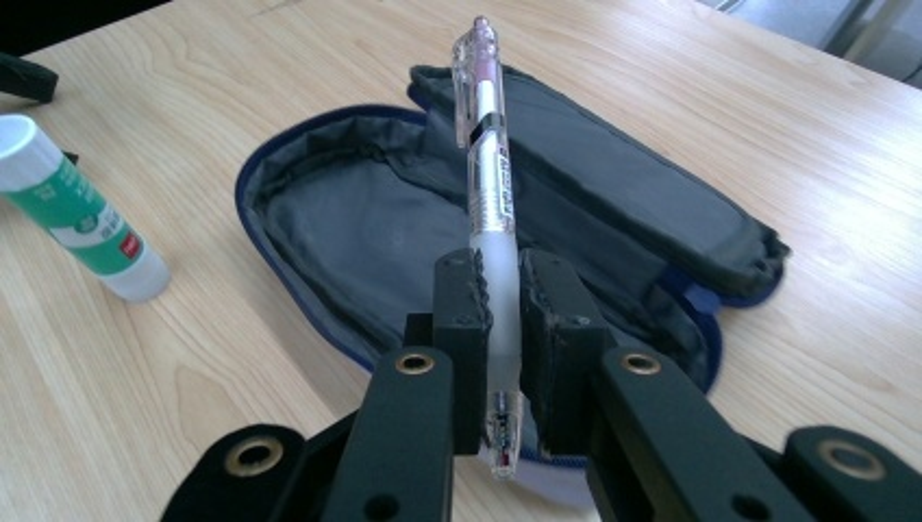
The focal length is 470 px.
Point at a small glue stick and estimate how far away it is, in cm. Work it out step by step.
Pixel: (77, 214)
Edges: (50, 235), (95, 190)
Apparent size = √((95 - 50)² + (235 - 190)²) = 64 px
True size ≈ 2.4 cm
Distance = focal length × true size / apparent size = 470 × 2.4 / 64 = 17.6 cm
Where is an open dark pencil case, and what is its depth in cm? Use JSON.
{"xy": [359, 218], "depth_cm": 25.1}
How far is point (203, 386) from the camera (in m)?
0.212
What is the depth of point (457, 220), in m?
0.252
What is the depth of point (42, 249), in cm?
25.7
